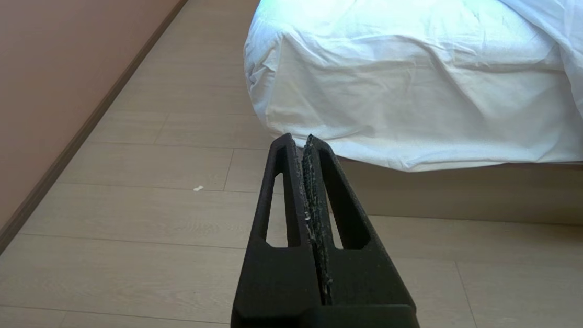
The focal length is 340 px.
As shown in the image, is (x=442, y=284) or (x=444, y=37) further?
(x=442, y=284)

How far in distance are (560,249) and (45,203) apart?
1466 millimetres

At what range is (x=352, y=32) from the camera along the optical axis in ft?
1.961

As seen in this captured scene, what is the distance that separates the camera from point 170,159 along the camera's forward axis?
112.6 cm

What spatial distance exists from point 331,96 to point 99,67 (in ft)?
3.470

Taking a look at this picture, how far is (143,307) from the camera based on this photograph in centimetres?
78.4

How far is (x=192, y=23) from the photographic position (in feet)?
6.188

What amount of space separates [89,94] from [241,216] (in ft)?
2.541

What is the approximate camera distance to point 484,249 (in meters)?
0.904

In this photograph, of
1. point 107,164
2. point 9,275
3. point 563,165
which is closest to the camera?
point 563,165

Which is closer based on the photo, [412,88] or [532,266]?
[412,88]

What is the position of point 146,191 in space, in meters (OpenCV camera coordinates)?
(-0.452, 0.086, 1.029)

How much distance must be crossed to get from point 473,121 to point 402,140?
0.433 ft

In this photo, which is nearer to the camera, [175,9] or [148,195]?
[148,195]

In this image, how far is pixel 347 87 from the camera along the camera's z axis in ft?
2.057

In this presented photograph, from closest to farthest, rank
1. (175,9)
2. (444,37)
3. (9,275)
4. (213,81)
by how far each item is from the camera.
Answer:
(444,37) → (9,275) → (213,81) → (175,9)

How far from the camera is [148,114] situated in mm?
1298

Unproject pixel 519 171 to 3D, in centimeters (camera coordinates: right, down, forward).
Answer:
(54.5, 1.7, 82.3)

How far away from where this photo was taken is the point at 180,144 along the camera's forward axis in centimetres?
117.7

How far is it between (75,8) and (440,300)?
4.670 ft

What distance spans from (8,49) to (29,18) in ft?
0.417

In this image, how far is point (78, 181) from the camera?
1.054m

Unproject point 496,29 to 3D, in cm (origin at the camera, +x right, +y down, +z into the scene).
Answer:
(34.8, -22.9, 58.0)
